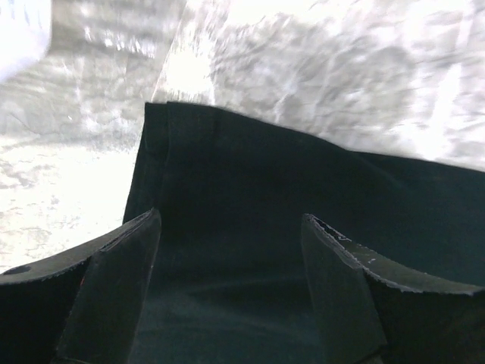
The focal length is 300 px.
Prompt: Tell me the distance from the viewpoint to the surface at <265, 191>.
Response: The z-distance from the camera to the surface at <265, 191> is 0.168 meters.

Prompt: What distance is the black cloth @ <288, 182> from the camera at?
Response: The camera sees the black cloth @ <288, 182> at a depth of 0.167 meters.

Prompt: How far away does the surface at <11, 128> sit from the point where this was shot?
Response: The depth at the surface at <11, 128> is 0.156 meters.

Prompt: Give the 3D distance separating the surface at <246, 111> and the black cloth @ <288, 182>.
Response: The actual distance between the surface at <246, 111> and the black cloth @ <288, 182> is close to 0.046 meters.

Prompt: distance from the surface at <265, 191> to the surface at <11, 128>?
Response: Measured point to point, the surface at <265, 191> and the surface at <11, 128> are 0.141 meters apart.

